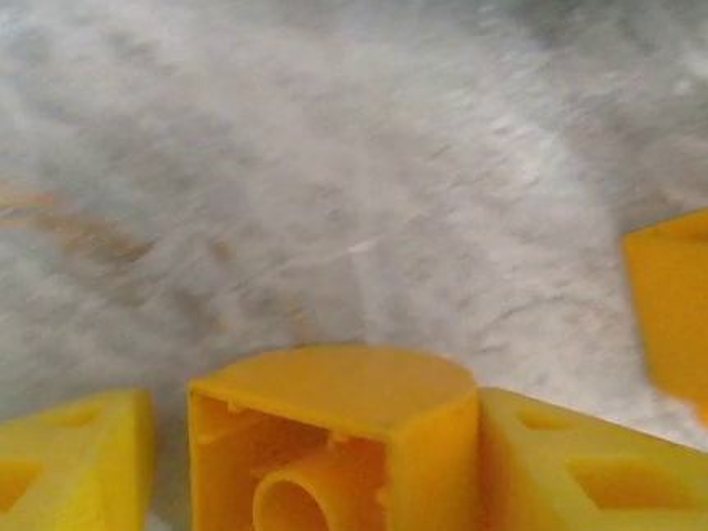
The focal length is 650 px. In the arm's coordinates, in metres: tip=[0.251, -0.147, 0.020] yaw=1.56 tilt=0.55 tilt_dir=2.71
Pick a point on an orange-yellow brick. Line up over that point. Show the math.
Orange-yellow brick: pixel (337, 485)
Spot straight below the gripper: (306, 424)
Gap right in the image: about -0.001 m
Gap up in the image: about -0.001 m
Image right, in the arm's axes = (cos(yaw), sin(yaw)) = (cos(1.56), sin(1.56)) = (0.011, 1.000)
Image up, in the arm's axes = (-sin(yaw), cos(yaw)) = (-1.000, 0.011)
Move = gap right * image right + gap up * image up = -0.001 * (0.011, 1.000) + (-0.001) * (-1.000, 0.011) = (0.001, -0.001) m
Goal = tip + move = (0.251, -0.147) + (0.001, -0.001) = (0.252, -0.148) m
Distance to move = sqrt(0.001^2 + (-0.001)^2) = 0.001 m
Lined up to begin with (within 0.02 m)? 0.001 < 0.02, so yes
